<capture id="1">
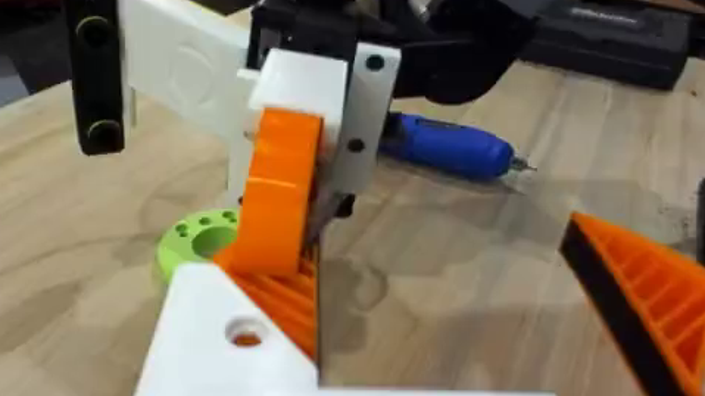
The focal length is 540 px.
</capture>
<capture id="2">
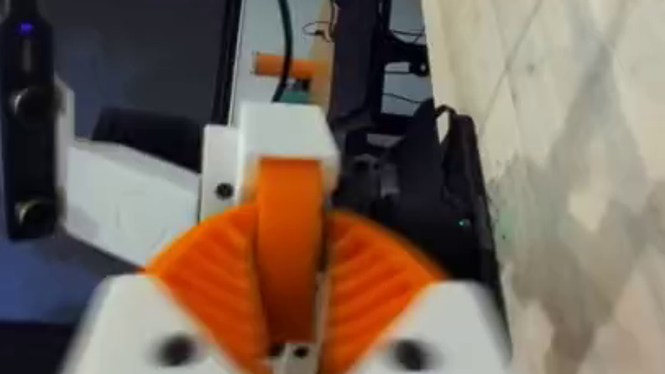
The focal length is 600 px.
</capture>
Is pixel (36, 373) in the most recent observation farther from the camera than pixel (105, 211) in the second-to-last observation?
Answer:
yes
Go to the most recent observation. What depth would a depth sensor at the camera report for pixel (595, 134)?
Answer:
0.326 m
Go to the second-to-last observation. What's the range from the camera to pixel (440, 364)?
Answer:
0.348 m
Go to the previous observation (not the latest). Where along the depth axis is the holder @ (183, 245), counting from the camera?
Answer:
0.391 m
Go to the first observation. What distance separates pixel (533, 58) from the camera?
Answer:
0.789 m
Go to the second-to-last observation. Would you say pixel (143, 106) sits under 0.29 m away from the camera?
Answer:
no
